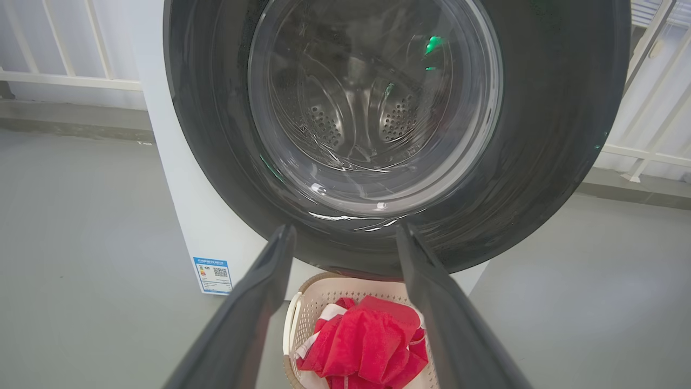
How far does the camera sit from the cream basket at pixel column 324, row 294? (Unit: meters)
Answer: about 0.527m
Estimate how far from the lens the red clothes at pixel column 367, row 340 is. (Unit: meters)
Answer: about 0.391m
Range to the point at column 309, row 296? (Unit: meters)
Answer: about 0.498m
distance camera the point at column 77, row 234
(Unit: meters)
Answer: about 0.712m
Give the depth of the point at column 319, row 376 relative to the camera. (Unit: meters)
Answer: about 0.428m
